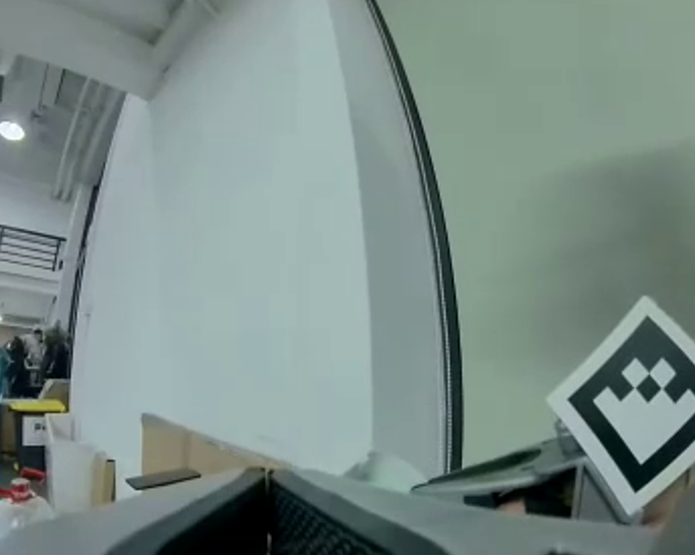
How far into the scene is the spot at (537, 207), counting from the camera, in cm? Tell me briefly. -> It's roughly 48.4 cm from the lens.
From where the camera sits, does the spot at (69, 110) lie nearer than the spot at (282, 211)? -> no
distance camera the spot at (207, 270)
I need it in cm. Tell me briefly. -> It's 58.8 cm away.
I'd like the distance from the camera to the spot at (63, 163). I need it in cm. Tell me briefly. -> Somewhere near 391.5 cm.
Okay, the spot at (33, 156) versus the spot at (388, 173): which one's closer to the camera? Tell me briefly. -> The spot at (388, 173) is the nearer one.
